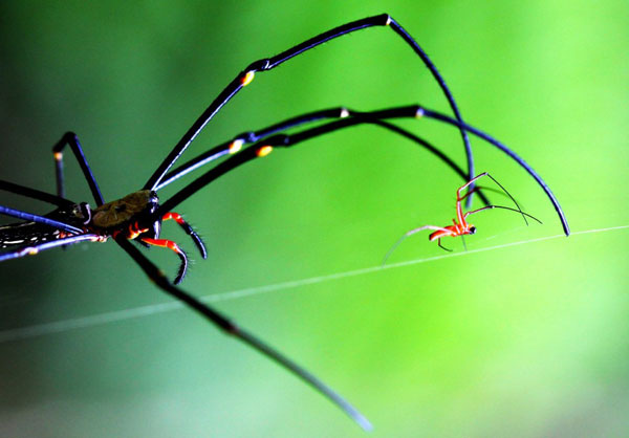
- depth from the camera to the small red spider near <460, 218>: 11 cm
